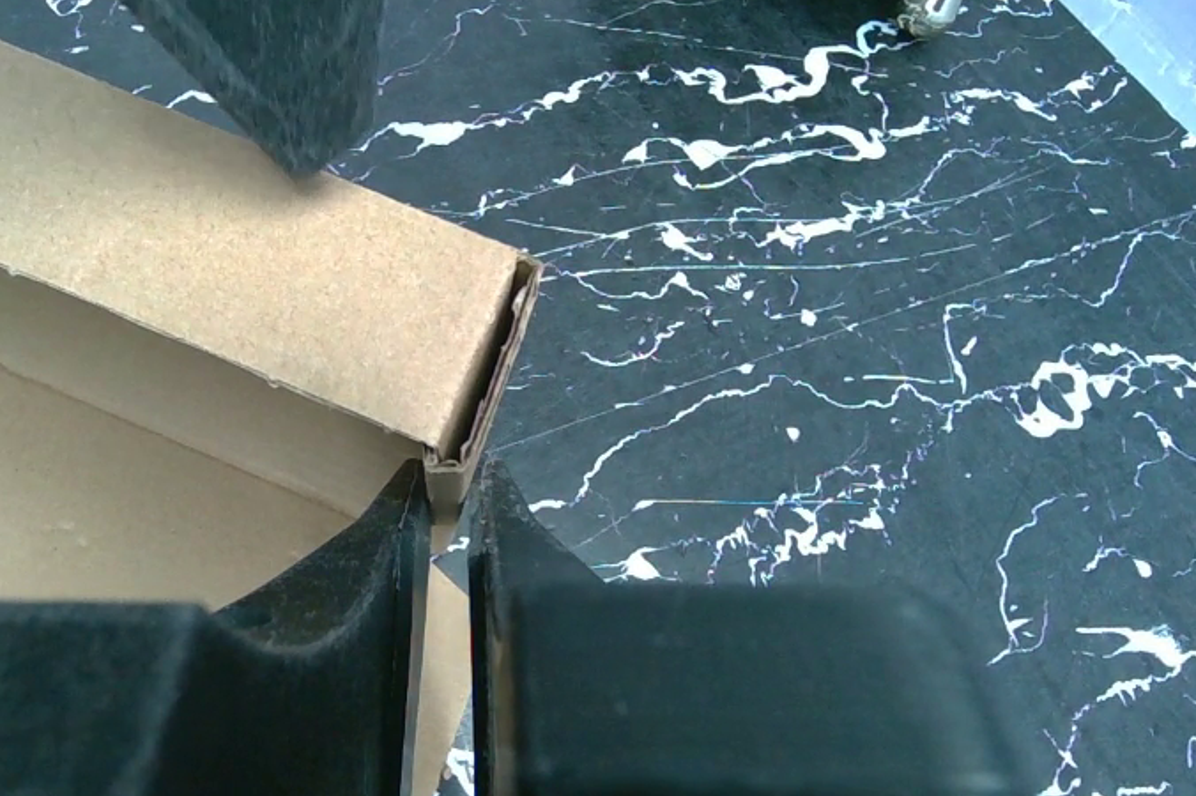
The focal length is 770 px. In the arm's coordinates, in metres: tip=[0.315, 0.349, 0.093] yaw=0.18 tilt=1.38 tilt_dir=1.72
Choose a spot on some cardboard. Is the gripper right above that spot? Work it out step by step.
Cardboard: at (126, 359)
Spot straight below the gripper: (449, 475)
Error right in the image ≈ -0.087 m
Error up in the image ≈ 0.057 m
Image right, in the arm's axes = (cos(yaw), sin(yaw)) = (cos(0.18), sin(0.18)) = (0.984, 0.179)
Image up, in the arm's axes = (-sin(yaw), cos(yaw)) = (-0.179, 0.984)
Move = error right * image right + error up * image up = -0.087 * (0.984, 0.179) + 0.057 * (-0.179, 0.984) = (-0.096, 0.041) m
Target = tip + move = (0.315, 0.349) + (-0.096, 0.041) = (0.219, 0.390) m
Distance to move = sqrt((-0.096)^2 + 0.041^2) = 0.104 m
Lined up (within 0.02 m)? 0.104 >= 0.02, so no
